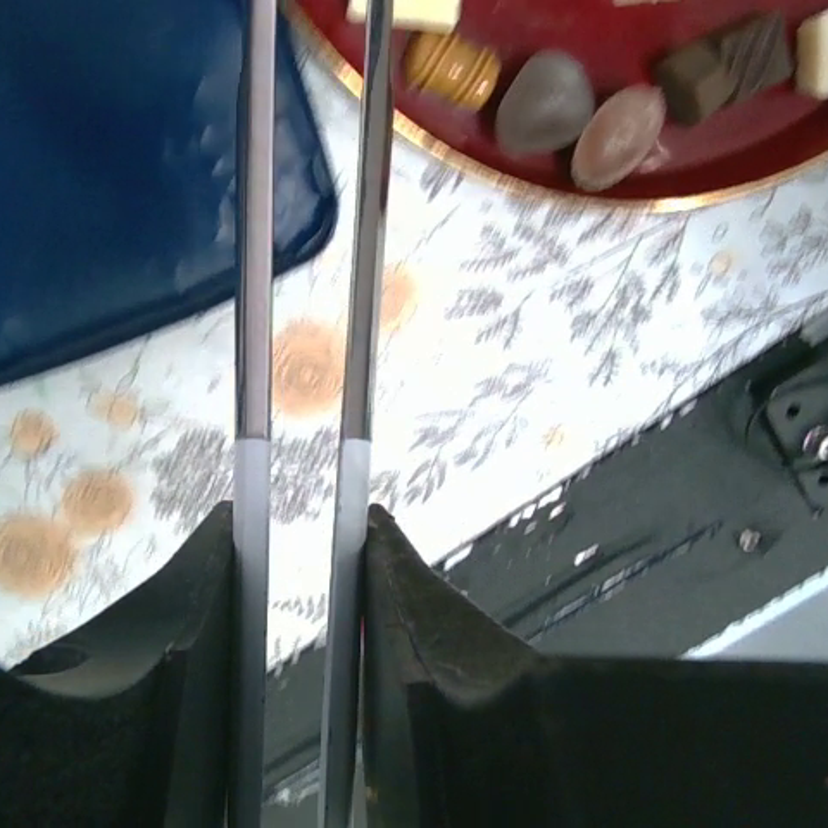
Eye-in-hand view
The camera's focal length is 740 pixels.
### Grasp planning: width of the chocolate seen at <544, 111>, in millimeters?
30 millimeters

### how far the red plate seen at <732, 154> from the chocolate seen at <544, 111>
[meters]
0.087 meters

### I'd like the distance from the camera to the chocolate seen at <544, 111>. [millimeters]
254 millimeters

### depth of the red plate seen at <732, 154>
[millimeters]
283 millimeters

